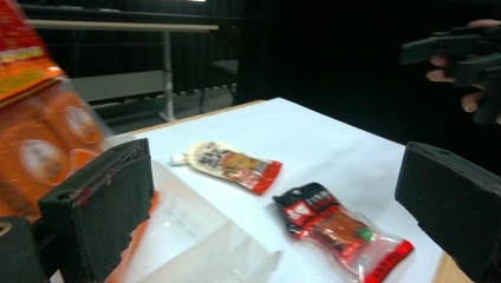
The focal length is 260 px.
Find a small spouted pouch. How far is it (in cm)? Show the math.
Pixel: (228, 164)
Edge pixels: (188, 152), (274, 180)
Size in the image = √((274 - 188)² + (180 - 152)²) = 90 px
Physical size ≈ 15.6 cm
Distance from the camera = focal length · physical size / size in the image = 260 · 15.6 / 90 = 45.1 cm
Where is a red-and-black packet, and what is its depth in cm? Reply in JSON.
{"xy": [339, 226], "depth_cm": 31.2}
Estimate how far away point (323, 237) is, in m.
0.305
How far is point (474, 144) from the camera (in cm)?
91.2
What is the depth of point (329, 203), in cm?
36.2
